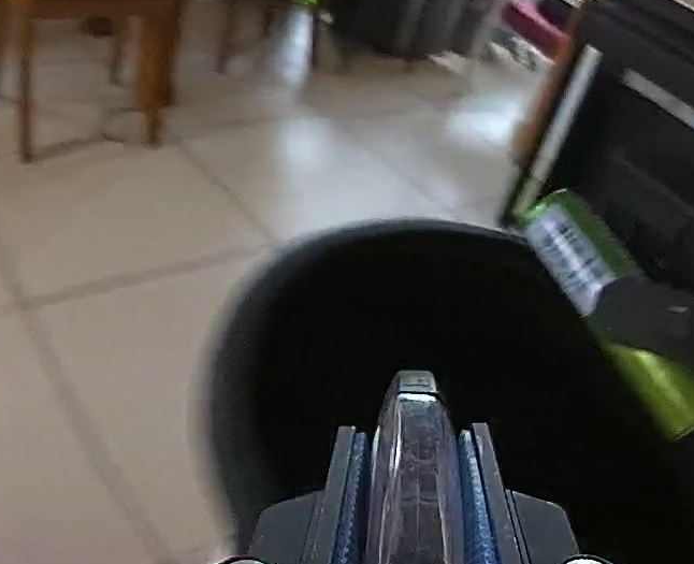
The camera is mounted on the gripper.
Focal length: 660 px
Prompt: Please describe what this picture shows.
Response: A gripper holds a clear, shiny object over a dark, round-rimmed container on a tiled floor, with a green item at the right and wooden furniture legs in the background.

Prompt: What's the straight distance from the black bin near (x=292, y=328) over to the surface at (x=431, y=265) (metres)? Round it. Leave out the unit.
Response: 0.1

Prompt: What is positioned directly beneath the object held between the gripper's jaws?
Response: A black, round-rimmed bin is beneath the held object.

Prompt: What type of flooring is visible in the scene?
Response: Light beige tiles

